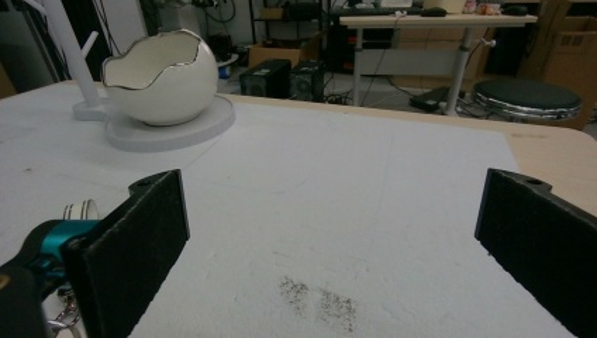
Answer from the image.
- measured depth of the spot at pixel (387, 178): 0.29 metres.
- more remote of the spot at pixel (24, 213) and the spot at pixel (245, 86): The spot at pixel (245, 86).
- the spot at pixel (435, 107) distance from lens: 2.01 metres.
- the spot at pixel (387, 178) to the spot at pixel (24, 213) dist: 0.33 metres.
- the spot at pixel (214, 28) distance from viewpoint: 3.23 metres.
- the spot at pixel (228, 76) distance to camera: 2.89 metres.
